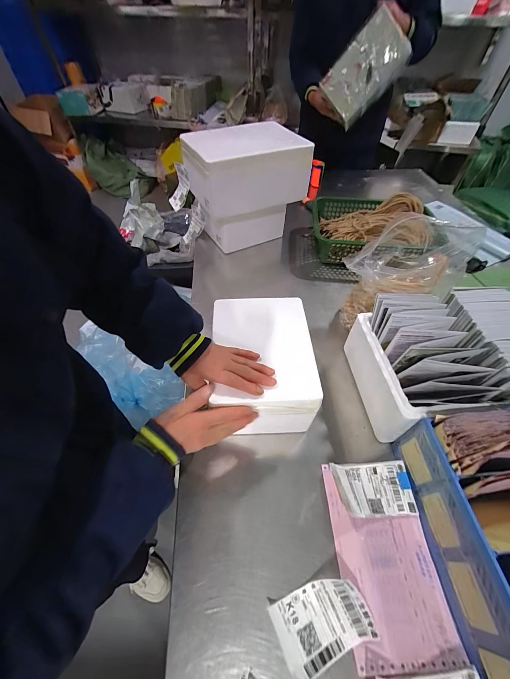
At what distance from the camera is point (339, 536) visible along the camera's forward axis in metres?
0.41

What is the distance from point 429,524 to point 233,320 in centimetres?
43.9

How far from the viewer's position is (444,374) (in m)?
0.43

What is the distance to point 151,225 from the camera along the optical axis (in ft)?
3.83

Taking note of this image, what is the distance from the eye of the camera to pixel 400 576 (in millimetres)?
385

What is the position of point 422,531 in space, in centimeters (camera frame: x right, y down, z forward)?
(25.9, 29.8, 42.0)

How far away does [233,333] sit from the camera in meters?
0.48

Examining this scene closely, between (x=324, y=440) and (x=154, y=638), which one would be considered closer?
(x=324, y=440)

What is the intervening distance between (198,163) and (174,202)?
20.3 cm

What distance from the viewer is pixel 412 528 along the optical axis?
0.42m

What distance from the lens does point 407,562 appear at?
1.289 feet

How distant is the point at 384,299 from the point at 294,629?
0.51 metres

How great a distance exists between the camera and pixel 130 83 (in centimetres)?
206.6

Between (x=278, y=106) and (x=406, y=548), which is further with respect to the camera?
(x=278, y=106)

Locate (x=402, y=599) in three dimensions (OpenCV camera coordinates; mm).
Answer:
(203, 357, 372)

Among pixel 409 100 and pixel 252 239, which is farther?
pixel 409 100

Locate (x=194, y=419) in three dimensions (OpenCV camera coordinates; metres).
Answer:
(-0.083, 0.108, 0.367)

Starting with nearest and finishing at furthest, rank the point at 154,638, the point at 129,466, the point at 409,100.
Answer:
the point at 129,466, the point at 154,638, the point at 409,100

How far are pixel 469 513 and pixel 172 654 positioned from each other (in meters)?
0.41

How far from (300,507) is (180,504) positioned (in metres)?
0.19

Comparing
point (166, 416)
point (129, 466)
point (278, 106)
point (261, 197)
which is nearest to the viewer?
point (129, 466)

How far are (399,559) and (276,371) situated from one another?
32.6 centimetres

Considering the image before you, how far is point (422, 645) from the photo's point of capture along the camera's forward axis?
0.34 meters
